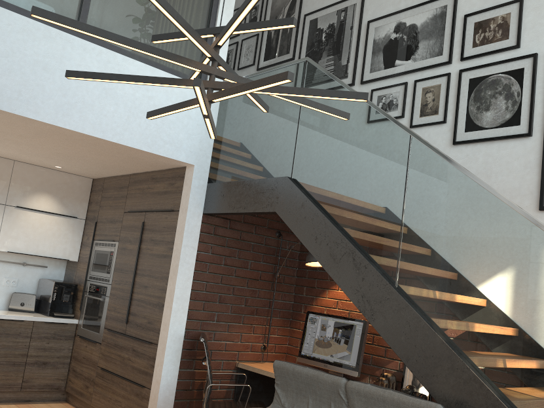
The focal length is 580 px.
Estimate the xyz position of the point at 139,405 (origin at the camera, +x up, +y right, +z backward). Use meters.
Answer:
(-1.70, -1.12, -4.93)

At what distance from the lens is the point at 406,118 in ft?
16.8

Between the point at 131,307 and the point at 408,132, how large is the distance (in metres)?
3.11

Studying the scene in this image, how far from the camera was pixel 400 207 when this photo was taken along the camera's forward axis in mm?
3523

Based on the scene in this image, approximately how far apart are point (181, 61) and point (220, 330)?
141 inches

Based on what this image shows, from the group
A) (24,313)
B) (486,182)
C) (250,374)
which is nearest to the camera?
(486,182)

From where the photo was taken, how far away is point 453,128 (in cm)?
472

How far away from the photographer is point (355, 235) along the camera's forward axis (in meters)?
3.75

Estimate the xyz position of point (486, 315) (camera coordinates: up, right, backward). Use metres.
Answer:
(-0.58, 1.10, -2.98)

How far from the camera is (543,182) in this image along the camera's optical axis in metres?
4.05

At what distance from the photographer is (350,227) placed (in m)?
3.80

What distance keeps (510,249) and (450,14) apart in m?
2.74

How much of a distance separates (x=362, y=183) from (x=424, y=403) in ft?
4.74

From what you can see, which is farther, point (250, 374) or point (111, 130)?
point (250, 374)

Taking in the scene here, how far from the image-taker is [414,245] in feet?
11.1

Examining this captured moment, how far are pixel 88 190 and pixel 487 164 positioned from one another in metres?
4.29

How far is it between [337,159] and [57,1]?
239cm

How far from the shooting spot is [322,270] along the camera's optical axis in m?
5.53

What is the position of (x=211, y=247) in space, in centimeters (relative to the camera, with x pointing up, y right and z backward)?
(-38, -54, -511)

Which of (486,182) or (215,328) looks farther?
(215,328)

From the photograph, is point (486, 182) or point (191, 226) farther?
point (191, 226)

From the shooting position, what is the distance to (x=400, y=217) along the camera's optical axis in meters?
3.51

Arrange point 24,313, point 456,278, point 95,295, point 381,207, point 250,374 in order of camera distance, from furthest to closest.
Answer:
point 95,295
point 24,313
point 250,374
point 381,207
point 456,278
